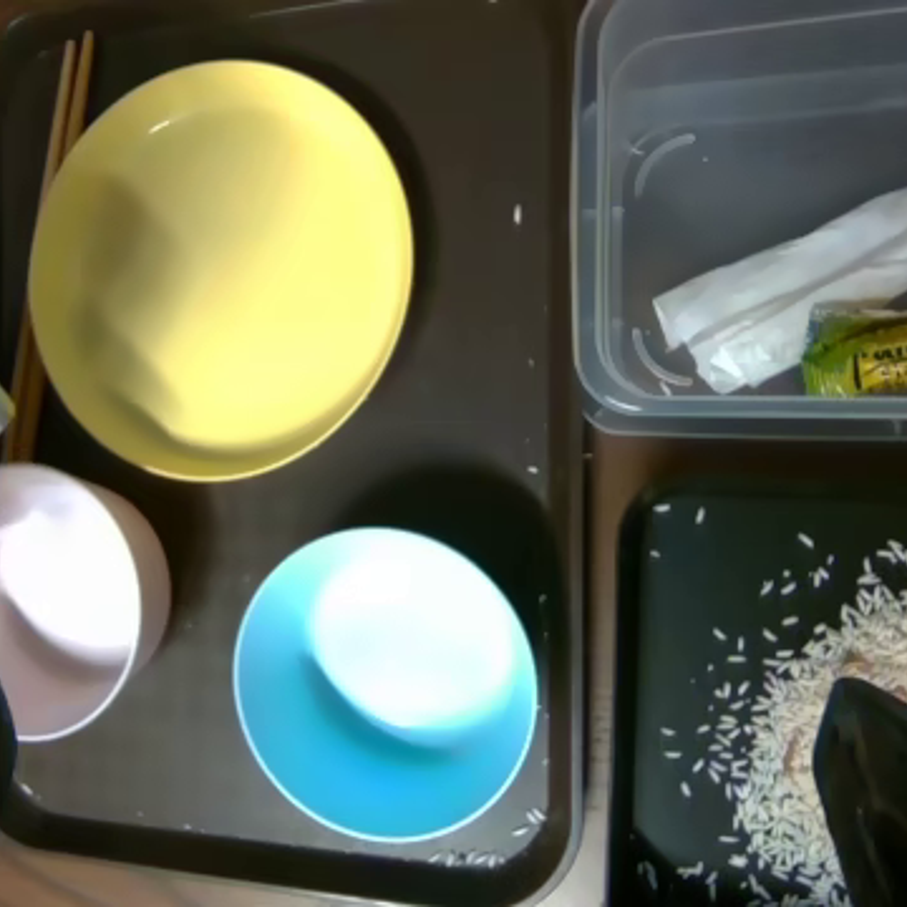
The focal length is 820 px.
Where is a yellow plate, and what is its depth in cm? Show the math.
Location: (222, 225)
Edge pixels: (126, 459), (316, 80)
Span in pixels = sqrt((316 - 126)^2 + (459 - 80)^2) = 424 px
True span: about 18.9 cm
Distance from the camera = focal length * true span / span in pixels = 820 * 18.9 / 424 = 36.6 cm
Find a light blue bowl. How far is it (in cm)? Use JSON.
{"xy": [396, 792], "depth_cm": 33.3}
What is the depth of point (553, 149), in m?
0.341
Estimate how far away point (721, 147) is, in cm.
32.3
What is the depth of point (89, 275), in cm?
39.2
